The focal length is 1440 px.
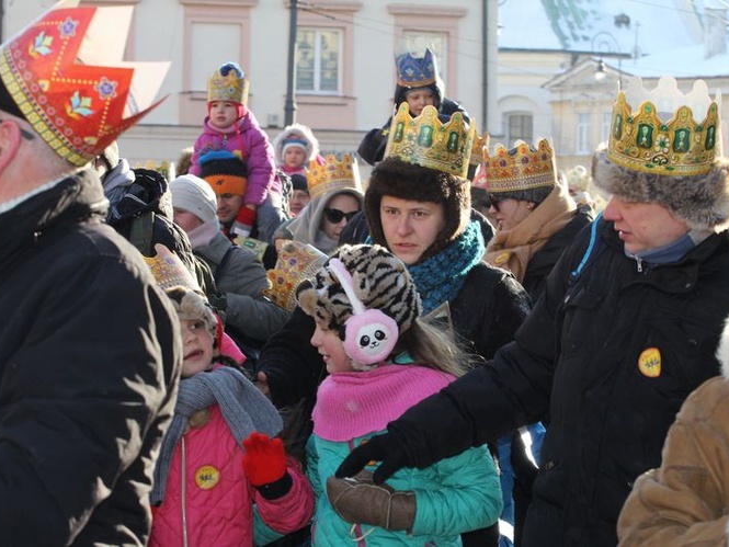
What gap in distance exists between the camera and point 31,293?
2750mm

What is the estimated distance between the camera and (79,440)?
104 inches

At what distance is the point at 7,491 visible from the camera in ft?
8.53

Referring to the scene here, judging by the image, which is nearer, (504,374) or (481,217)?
(504,374)

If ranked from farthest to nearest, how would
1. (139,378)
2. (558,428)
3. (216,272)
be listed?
(216,272) > (558,428) > (139,378)

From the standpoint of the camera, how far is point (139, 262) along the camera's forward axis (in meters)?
2.89

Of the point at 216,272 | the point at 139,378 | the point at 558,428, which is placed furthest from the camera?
the point at 216,272

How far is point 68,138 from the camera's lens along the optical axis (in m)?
2.85

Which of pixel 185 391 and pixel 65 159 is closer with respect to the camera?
pixel 65 159

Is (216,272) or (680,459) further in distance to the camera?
(216,272)

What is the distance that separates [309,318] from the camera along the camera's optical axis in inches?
202

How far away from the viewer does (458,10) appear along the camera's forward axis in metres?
32.5

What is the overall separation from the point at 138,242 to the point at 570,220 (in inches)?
84.3

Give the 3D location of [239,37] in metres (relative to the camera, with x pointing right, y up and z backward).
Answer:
(-2.77, 5.23, -31.97)

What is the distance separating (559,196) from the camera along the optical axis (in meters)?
7.00

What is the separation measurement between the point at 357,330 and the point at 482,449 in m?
0.53

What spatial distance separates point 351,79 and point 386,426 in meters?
28.2

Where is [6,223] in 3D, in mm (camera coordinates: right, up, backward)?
(-694, 98, -2790)

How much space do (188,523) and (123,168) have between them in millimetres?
2338

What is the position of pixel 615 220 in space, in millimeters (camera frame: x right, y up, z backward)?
(712, 149, -4072)

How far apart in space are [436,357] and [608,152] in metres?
0.85

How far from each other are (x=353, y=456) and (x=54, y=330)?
1438 mm

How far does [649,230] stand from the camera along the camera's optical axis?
4.00 metres
